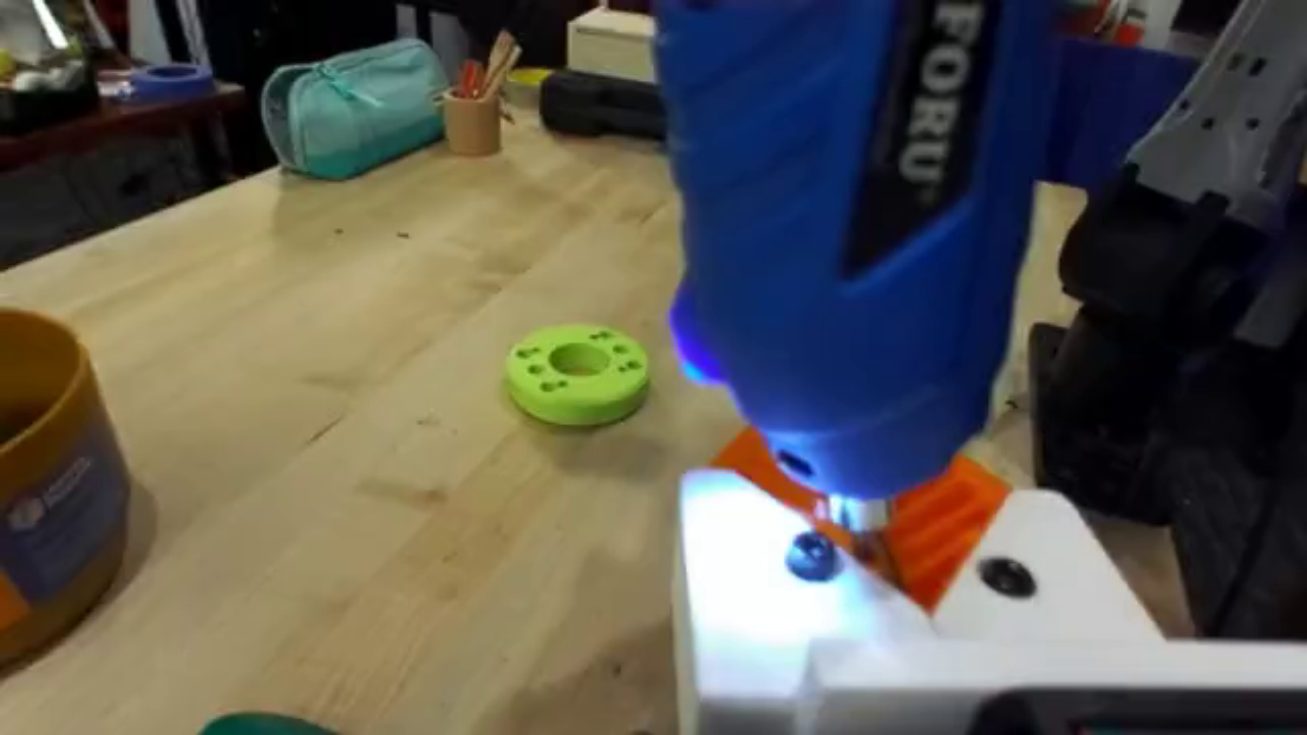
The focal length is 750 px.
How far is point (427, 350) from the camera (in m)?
0.49
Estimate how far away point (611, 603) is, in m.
0.34
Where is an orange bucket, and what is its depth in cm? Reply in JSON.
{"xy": [41, 513], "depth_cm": 27.4}
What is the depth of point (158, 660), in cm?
29.8
